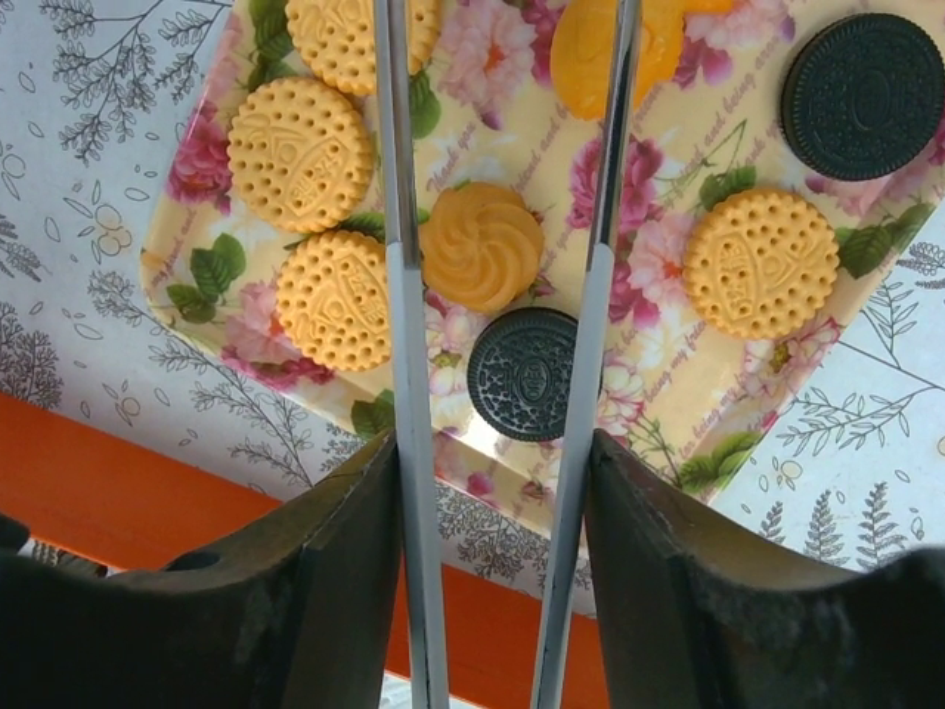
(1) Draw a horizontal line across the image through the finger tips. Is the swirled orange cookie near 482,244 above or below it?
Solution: above
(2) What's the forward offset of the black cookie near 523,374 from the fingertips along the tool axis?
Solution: 5.3 cm
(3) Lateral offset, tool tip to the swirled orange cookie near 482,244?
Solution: left: 0.4 cm
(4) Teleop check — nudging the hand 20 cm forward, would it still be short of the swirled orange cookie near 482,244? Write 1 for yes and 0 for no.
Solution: 0
